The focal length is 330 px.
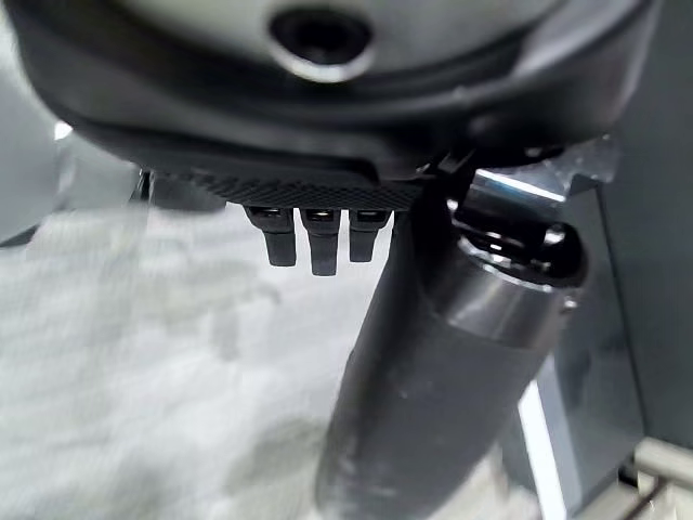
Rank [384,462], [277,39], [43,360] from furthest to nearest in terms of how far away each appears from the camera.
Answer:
1. [43,360]
2. [384,462]
3. [277,39]

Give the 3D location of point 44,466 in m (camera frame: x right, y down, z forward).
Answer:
(-0.407, 0.249, 0.410)

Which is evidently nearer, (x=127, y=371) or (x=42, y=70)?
(x=42, y=70)

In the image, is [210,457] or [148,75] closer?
[148,75]

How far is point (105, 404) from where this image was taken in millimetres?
438

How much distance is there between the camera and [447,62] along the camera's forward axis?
4.4 centimetres

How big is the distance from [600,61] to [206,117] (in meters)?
0.054

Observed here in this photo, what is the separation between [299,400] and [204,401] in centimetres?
14.0

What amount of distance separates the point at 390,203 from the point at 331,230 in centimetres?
6.9

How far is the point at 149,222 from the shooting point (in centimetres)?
46.4

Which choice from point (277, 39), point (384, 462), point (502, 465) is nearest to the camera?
point (277, 39)

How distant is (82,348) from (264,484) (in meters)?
0.325

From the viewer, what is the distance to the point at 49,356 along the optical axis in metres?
0.418

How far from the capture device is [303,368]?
0.530 m

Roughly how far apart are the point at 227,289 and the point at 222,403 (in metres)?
0.170

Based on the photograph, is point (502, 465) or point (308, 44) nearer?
point (308, 44)

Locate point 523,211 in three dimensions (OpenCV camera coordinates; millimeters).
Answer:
(29, -11, 57)

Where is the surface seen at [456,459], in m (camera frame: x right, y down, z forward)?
(0.020, 0.040, 0.069)

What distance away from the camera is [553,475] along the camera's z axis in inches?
24.70

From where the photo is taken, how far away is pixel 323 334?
543mm

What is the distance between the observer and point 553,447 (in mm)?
626

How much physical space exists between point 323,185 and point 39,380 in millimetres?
555

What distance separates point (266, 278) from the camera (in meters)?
0.516
